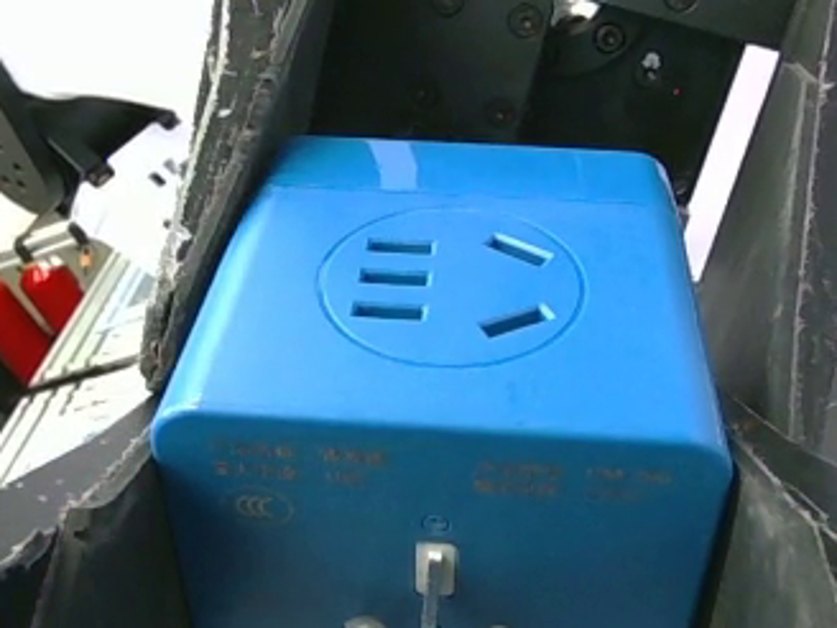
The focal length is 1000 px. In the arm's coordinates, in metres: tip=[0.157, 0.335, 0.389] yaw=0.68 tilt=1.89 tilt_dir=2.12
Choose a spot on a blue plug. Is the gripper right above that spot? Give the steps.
Blue plug: at (437, 435)
Going straight down, the gripper lands at: (439, 386)
Gap right in the image: about 0.011 m
Gap up in the image: about -0.044 m
Image right, in the arm's axes = (cos(yaw), sin(yaw)) = (cos(0.68), sin(0.68)) = (0.778, 0.629)
Image up, in the arm's axes = (-sin(yaw), cos(yaw)) = (-0.629, 0.778)
Move = gap right * image right + gap up * image up = 0.011 * (0.778, 0.629) + (-0.044) * (-0.629, 0.778) = (0.036, -0.027) m
Goal = tip + move = (0.157, 0.335) + (0.036, -0.027) = (0.193, 0.308) m
Length of the move = sqrt(0.036^2 + (-0.027)^2) = 0.045 m
Lined up (within 0.02 m)? 0.045 >= 0.02, so no
